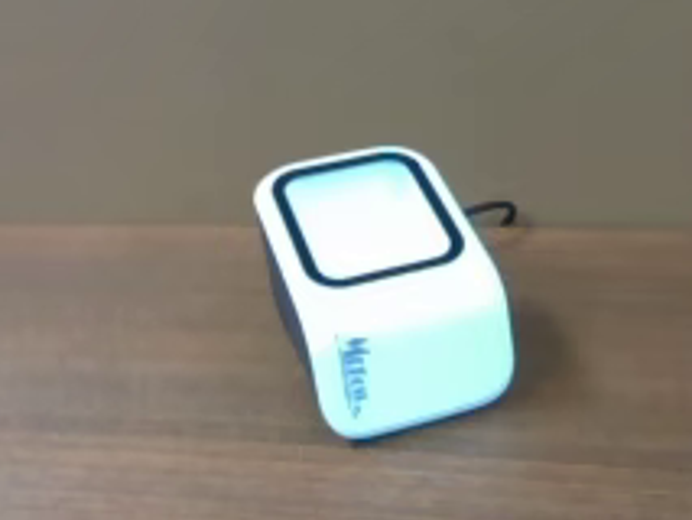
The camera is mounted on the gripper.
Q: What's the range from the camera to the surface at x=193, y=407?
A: Maybe 19.6 in.
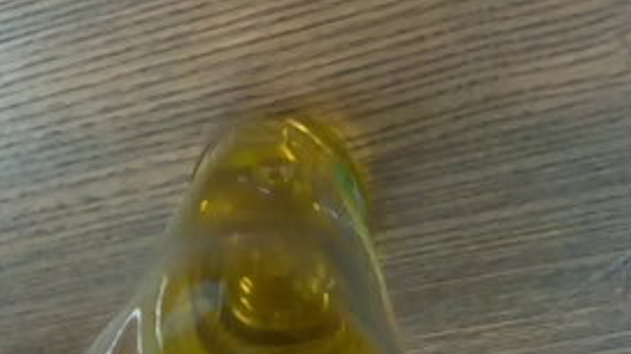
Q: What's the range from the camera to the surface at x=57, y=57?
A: Maybe 7.4 in.
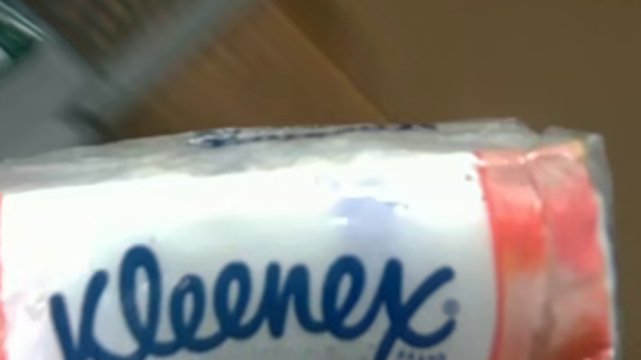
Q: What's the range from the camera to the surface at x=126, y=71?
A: Maybe 9.8 in.
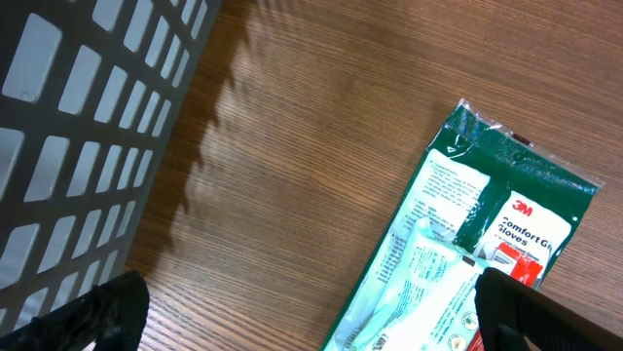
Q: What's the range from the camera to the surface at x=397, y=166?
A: Maybe 10.6 in.
